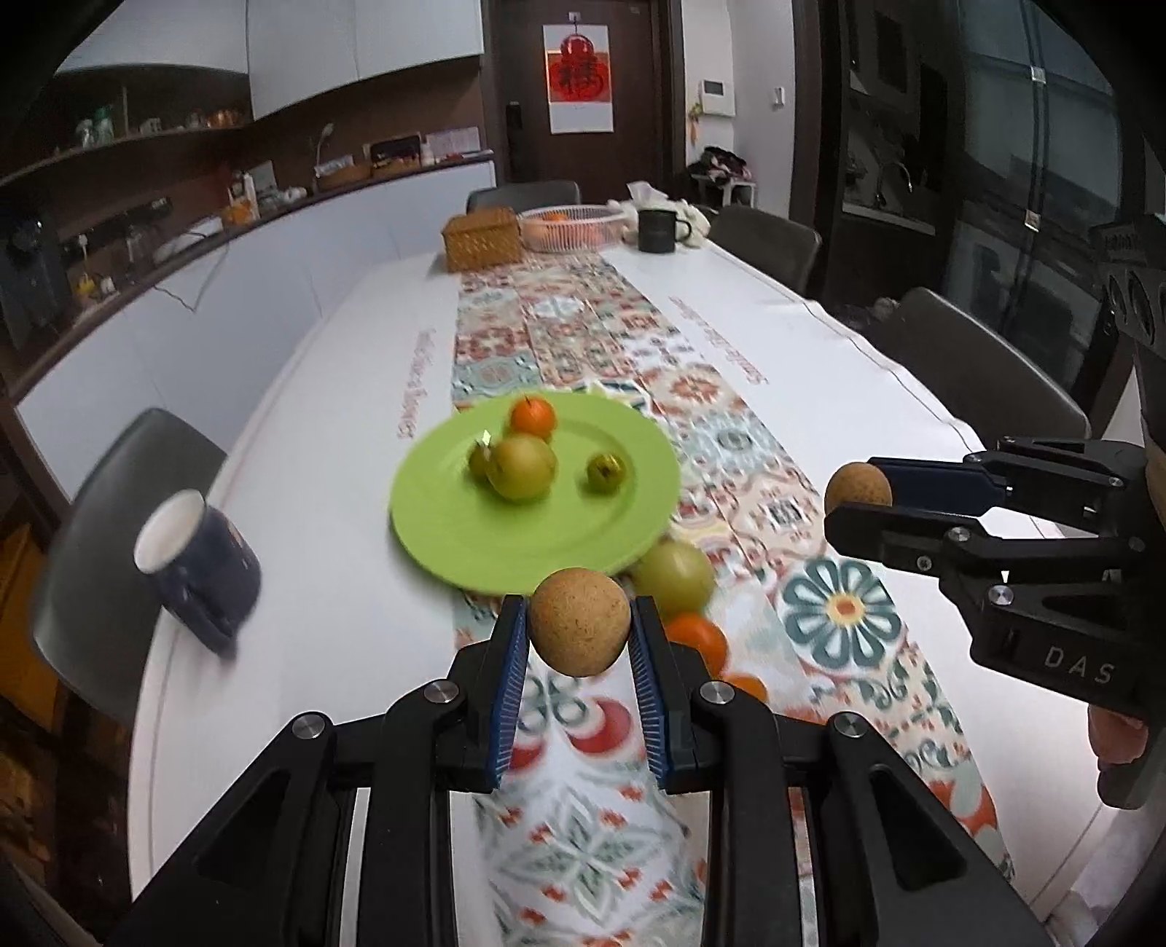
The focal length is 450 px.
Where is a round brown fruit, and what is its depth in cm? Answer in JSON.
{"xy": [580, 634], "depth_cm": 10.6}
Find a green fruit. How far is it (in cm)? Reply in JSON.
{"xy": [675, 576], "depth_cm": 23.9}
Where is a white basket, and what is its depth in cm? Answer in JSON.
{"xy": [573, 226], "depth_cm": 84.4}
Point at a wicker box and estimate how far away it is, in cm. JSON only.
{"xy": [483, 237], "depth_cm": 78.8}
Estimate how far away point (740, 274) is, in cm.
75.9
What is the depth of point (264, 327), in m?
1.193
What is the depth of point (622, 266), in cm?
78.6
